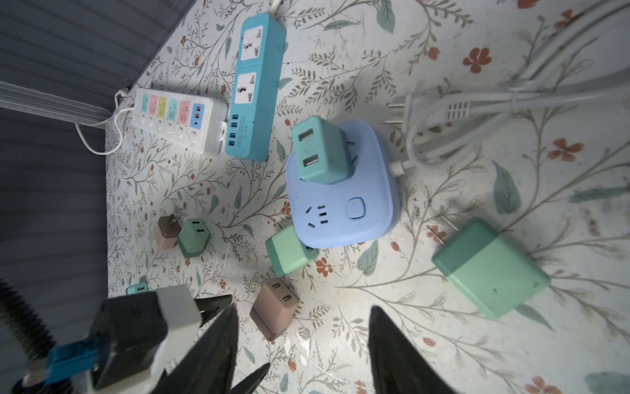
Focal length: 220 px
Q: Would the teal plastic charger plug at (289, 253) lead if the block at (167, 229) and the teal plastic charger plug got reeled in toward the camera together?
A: yes
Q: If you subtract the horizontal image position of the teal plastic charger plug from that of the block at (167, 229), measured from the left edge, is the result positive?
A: no
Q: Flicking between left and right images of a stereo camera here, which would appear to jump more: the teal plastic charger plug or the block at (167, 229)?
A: the teal plastic charger plug
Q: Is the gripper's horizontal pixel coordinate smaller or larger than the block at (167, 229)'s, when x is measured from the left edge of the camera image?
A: larger
